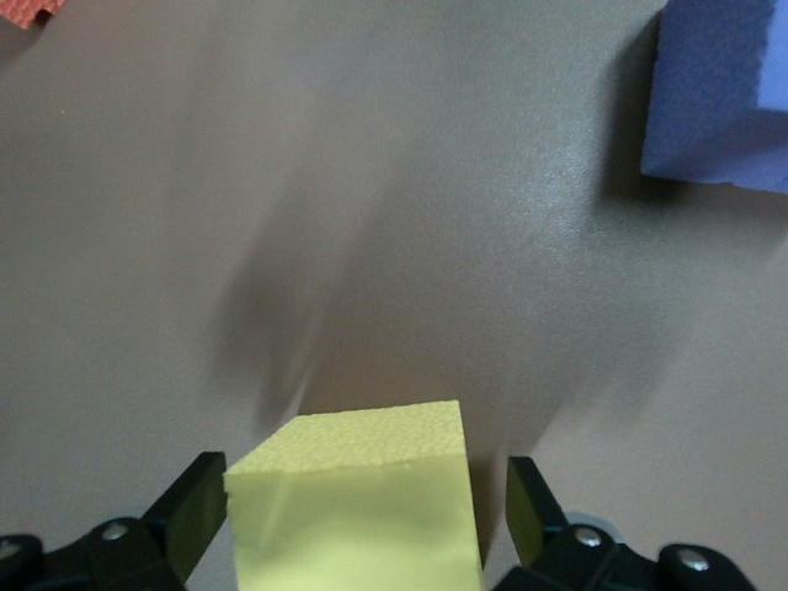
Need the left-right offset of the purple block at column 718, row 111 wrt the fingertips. Right 9.1 centimeters
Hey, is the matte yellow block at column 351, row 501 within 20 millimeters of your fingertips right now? Nope
